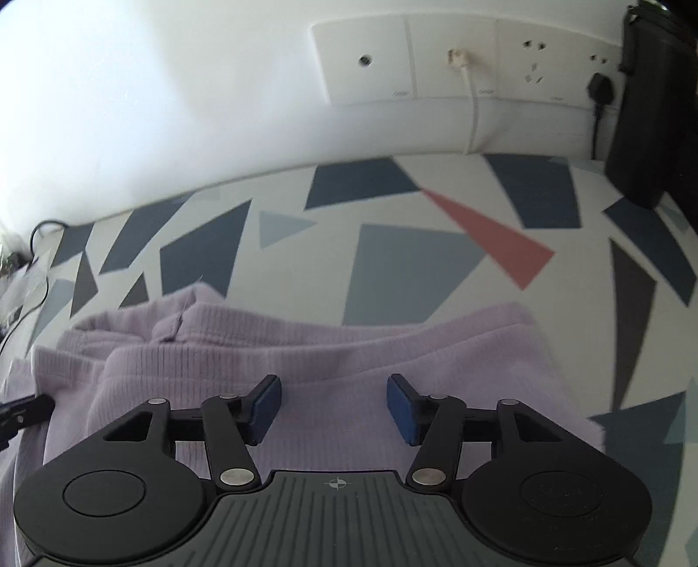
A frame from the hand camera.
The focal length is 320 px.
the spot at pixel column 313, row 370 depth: 5.7 inches
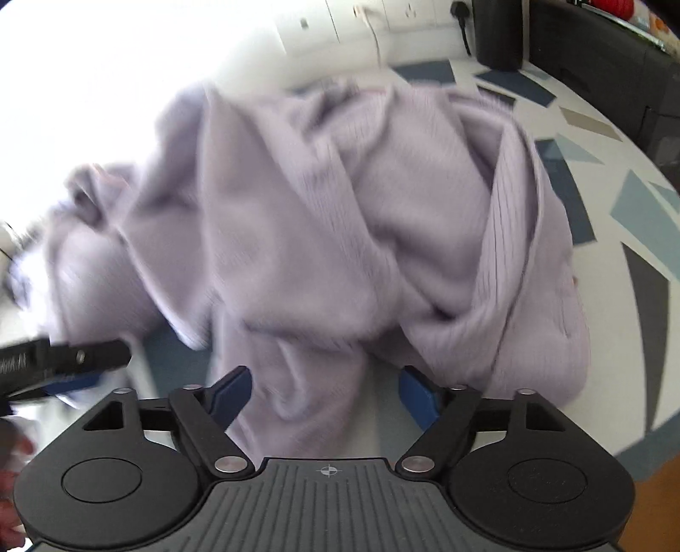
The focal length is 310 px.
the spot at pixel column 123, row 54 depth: 14.8 inches
